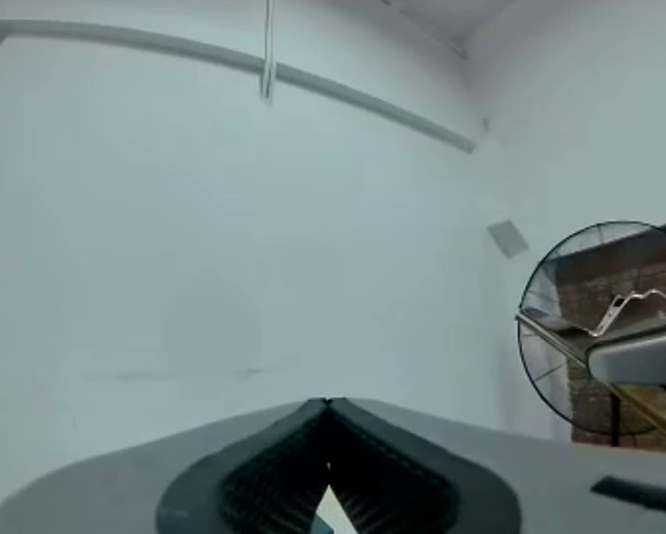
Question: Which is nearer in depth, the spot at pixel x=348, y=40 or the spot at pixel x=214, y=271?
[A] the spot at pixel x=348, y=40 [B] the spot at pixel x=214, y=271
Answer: B

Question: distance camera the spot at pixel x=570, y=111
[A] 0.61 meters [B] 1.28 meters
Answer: B

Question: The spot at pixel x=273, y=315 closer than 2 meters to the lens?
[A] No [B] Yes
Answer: B

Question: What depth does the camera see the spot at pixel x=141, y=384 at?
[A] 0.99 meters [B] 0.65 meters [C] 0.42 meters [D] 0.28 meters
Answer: B

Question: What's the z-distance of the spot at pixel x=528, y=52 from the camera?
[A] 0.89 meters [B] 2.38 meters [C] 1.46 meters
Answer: C

